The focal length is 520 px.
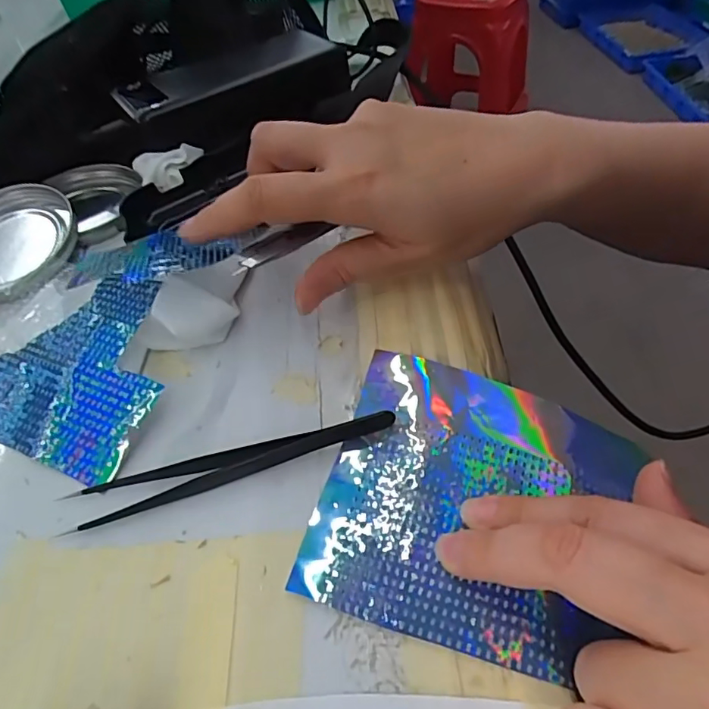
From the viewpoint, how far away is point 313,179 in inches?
8.44

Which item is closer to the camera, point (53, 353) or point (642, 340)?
point (53, 353)

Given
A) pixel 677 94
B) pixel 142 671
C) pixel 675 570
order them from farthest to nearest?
pixel 677 94, pixel 142 671, pixel 675 570

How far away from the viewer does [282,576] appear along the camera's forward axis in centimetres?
18.0

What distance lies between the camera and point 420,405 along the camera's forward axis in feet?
0.704

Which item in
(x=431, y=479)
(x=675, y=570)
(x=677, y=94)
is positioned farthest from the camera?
(x=677, y=94)

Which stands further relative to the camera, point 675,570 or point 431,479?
point 431,479

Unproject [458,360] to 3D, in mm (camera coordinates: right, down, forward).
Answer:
(46, 2, 230)

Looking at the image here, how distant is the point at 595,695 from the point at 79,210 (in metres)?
0.390

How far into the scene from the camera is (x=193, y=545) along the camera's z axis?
18.9 cm

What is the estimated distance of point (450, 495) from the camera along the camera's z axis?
0.192 metres

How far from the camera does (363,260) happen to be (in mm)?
234

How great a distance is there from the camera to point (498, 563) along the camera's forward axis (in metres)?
0.154

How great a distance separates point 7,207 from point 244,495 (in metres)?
0.240

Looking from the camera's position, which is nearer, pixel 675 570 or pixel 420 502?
pixel 675 570

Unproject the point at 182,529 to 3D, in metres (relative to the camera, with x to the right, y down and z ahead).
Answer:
(-0.063, 0.064, 0.193)

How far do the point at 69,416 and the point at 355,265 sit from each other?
13.9cm

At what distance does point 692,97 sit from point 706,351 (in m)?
1.283

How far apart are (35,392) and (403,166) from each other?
18.5 centimetres

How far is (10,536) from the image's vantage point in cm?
19.6

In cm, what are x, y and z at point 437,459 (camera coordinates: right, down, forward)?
(3.2, 4.0, 20.0)

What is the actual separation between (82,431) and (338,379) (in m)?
0.109

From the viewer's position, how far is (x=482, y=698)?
0.153 meters
